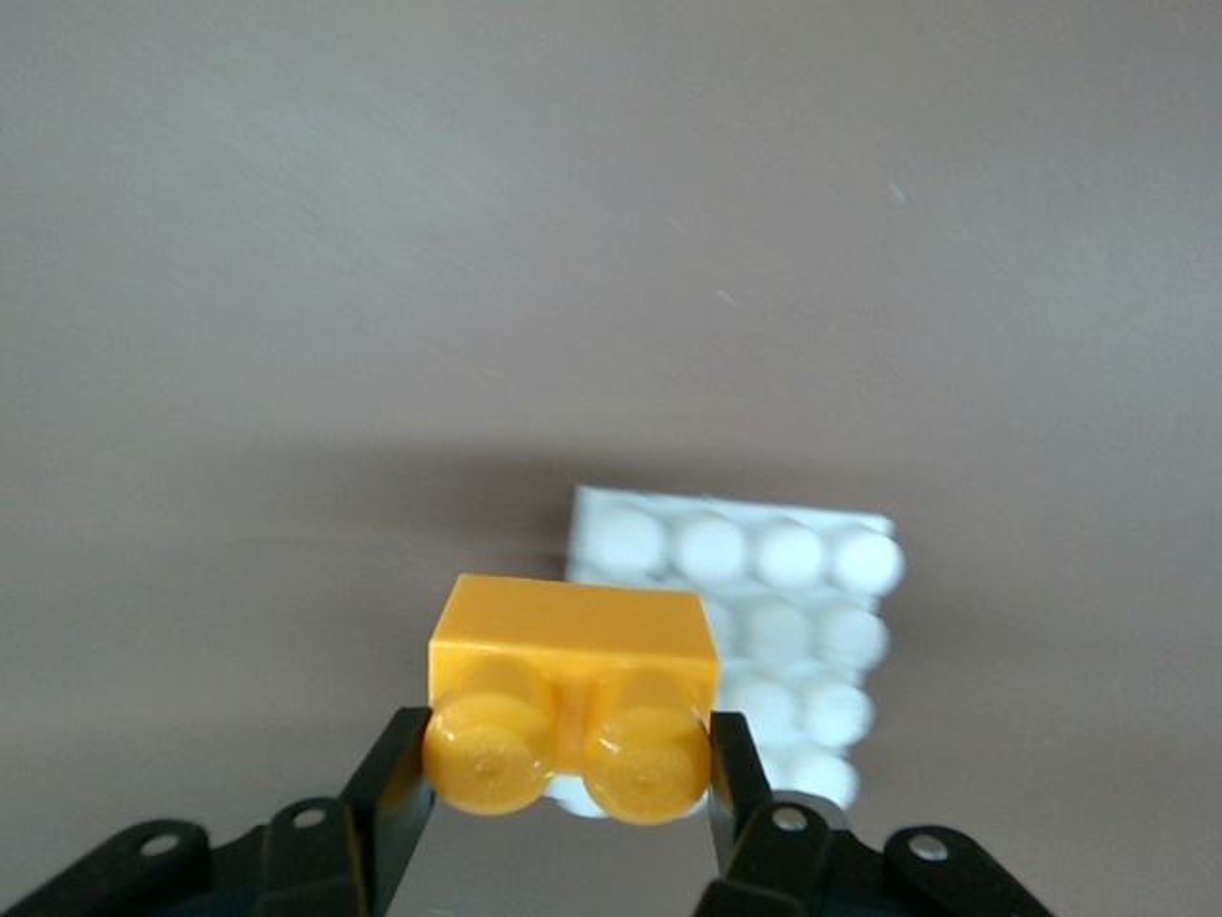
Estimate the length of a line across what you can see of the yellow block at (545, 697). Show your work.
Actual span ≈ 6.0 cm
Edges: (431, 691), (711, 708)
Span in pixels = √((711 − 431)² + (708 − 691)²) = 281 px
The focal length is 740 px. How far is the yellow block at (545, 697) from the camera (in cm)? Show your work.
Distance = focal length × actual span / span in pixels = 740 × 6.0 / 281 = 15.8 cm
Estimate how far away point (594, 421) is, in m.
0.282
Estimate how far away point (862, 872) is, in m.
0.108
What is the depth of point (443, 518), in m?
0.279
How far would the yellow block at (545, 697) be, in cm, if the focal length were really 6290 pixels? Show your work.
Distance = focal length × actual span / span in pixels = 6290 × 6.0 / 281 = 134.3 cm
